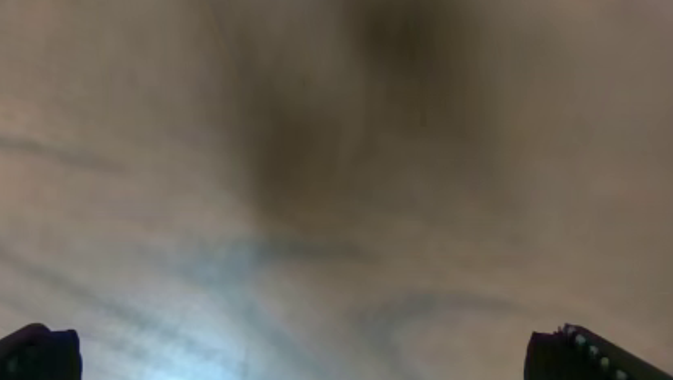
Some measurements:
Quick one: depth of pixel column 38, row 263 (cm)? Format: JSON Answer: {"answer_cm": 26.8}
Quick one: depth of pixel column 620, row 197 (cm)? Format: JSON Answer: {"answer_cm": 30.7}
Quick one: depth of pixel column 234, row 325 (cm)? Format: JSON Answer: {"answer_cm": 27.6}
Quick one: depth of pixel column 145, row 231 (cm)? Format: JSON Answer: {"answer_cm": 27.6}
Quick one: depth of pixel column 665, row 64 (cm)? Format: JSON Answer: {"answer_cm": 32.0}
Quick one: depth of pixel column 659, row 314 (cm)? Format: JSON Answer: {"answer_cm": 30.1}
